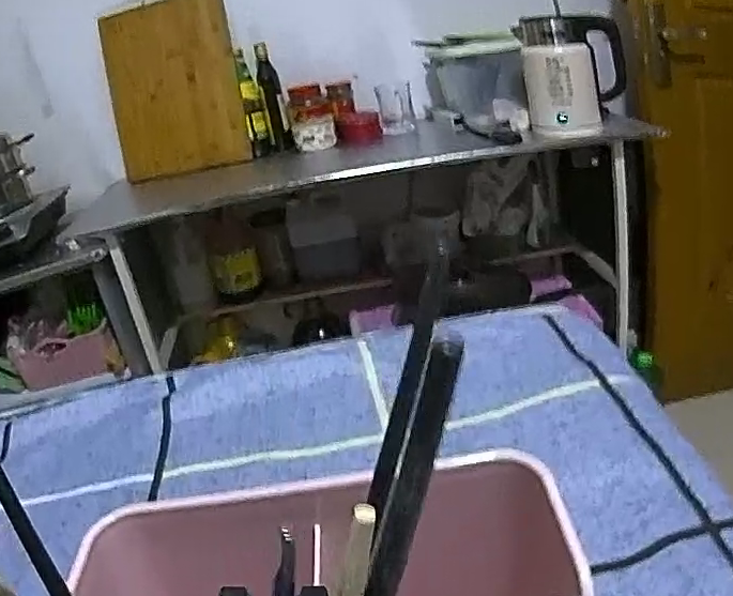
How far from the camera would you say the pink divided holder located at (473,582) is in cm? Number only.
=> 20.5
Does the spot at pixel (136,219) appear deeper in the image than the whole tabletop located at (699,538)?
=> Yes
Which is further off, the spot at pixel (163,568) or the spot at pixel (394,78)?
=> spot at pixel (394,78)
